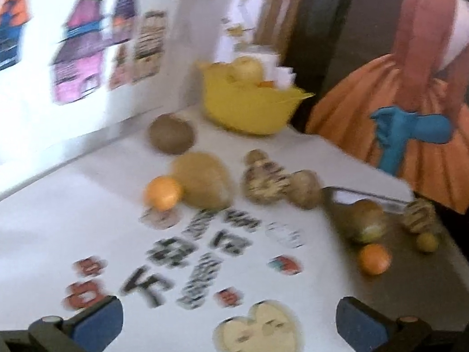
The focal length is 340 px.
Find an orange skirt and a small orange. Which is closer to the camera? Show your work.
Orange skirt: pixel (445, 173), depth: about 86.3 cm
Small orange: pixel (162, 193), depth: about 31.2 cm
Compare the depths: 31.2 < 86.3
Closer to the camera: small orange
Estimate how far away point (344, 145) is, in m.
0.920
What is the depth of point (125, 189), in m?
0.340
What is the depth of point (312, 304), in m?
0.273
